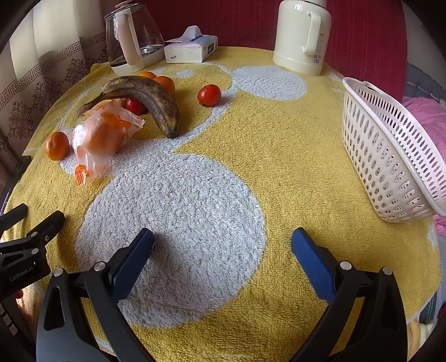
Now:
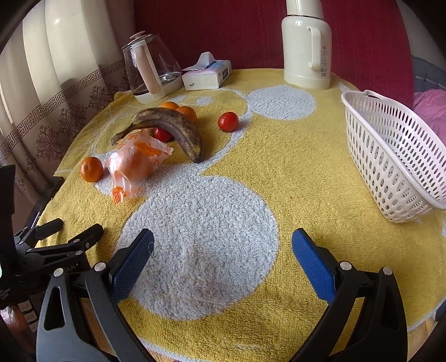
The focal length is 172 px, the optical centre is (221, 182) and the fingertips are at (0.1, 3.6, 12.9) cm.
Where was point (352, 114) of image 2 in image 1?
[355, 101]
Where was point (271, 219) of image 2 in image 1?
[257, 209]
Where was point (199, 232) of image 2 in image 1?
[170, 222]
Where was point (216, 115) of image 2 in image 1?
[197, 88]
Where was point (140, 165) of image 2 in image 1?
[106, 139]
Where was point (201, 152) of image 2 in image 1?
[177, 126]
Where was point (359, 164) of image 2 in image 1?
[354, 155]
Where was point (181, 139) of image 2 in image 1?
[155, 111]
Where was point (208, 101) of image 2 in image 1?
[189, 73]
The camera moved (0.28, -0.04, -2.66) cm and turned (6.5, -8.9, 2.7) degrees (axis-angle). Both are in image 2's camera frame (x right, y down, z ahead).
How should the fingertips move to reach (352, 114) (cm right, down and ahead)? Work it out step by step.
Same point in image 1: (355, 101)
Lens distortion: too large to triangulate
Estimated depth ≈ 11.4 cm
Right of the camera ≈ 12.1 cm
Down from the camera ≈ -6.2 cm
From the fingertips = (right, down, depth) - fingertips = (12.1, -6.2, 11.4) - (0.1, 3.6, 12.9) = (12.0, -9.8, -1.5) cm
Between the fingers? no
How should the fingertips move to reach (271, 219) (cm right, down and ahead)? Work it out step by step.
Same point in image 1: (257, 209)
Lens distortion: too large to triangulate
Estimated depth ≈ 14.1 cm
Right of the camera ≈ 4.4 cm
Down from the camera ≈ 3.2 cm
From the fingertips = (right, down, depth) - fingertips = (4.4, 3.2, 14.1) - (0.1, 3.6, 12.9) = (4.3, -0.4, 1.2) cm
Between the fingers? maybe
